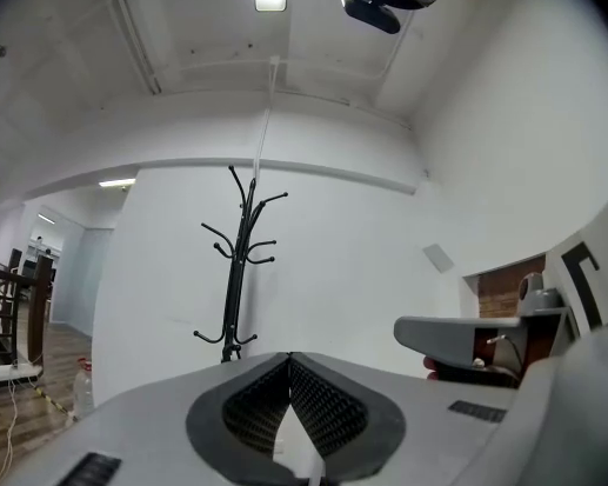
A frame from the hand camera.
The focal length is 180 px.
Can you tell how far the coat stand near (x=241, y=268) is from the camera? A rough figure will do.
0.67m
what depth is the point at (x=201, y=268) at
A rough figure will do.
0.94m
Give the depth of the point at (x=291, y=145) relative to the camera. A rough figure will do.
1.32m
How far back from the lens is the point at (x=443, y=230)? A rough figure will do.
1.24m
